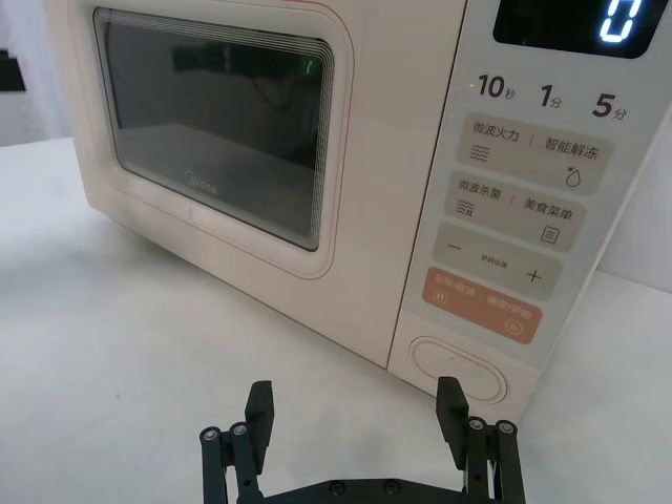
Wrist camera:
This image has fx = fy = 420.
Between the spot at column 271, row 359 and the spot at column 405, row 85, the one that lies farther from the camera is the spot at column 271, row 359.
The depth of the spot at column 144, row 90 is 29.9 centimeters.
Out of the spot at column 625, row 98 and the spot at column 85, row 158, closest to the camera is the spot at column 625, row 98.
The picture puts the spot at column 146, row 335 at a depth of 28.6 centimeters.
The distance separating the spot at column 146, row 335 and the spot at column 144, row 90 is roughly 17.6 centimeters.
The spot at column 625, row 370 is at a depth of 29.9 centimeters.
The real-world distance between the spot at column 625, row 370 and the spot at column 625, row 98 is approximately 23.8 centimeters.
